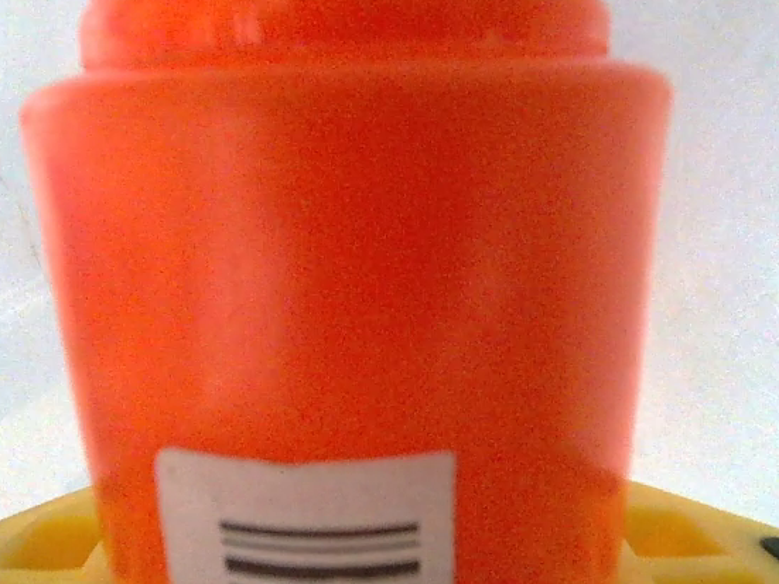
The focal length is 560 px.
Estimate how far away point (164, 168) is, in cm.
4.3
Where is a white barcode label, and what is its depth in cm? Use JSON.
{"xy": [308, 526], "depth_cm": 4.7}
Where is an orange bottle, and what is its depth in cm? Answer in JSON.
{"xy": [344, 293], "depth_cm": 4.4}
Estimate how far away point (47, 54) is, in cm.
15.3
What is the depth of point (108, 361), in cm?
5.1
